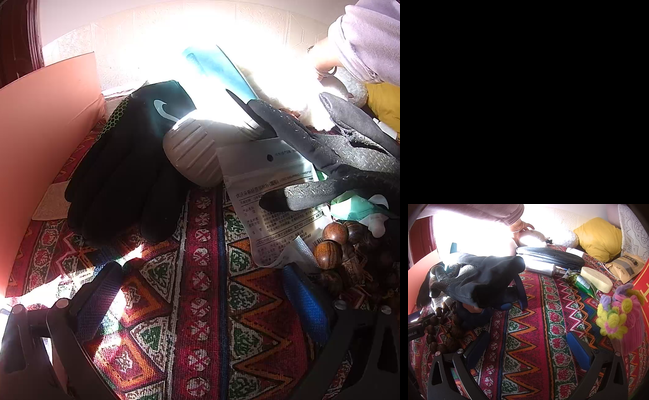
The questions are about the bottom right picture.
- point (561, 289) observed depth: 16 centimeters
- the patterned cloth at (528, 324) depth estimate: 11 centimeters
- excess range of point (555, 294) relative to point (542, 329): 5 centimeters
